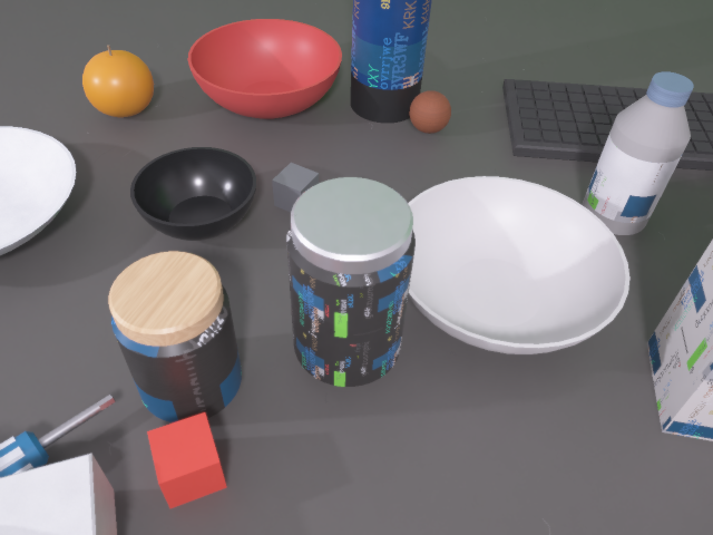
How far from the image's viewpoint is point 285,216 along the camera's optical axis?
1.828 ft

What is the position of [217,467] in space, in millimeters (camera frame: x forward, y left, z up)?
(365, 81, -117)

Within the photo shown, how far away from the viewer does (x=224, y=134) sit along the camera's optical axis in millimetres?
639

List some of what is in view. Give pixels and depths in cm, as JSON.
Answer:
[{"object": "bowl", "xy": [265, 66], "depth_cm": 71.2}, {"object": "jar", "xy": [176, 334], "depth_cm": 34.6}, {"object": "keyboard", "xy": [589, 120], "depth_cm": 64.8}]

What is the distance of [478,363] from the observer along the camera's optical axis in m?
0.456

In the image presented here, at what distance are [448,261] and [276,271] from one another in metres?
0.143

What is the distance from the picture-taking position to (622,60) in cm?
77.2

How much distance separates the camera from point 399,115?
0.658 meters

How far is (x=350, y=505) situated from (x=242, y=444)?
0.266 ft

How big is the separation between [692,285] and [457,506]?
0.211 meters

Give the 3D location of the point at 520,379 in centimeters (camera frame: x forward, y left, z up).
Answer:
(44.8, -11.8, -8.1)

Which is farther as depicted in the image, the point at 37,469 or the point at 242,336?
the point at 242,336

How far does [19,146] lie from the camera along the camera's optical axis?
57.5 centimetres

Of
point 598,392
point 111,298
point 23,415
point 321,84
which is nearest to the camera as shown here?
point 111,298

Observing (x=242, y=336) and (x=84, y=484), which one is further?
(x=242, y=336)

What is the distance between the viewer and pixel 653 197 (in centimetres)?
52.6

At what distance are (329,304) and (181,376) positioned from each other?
98 mm

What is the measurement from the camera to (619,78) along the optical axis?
742 mm
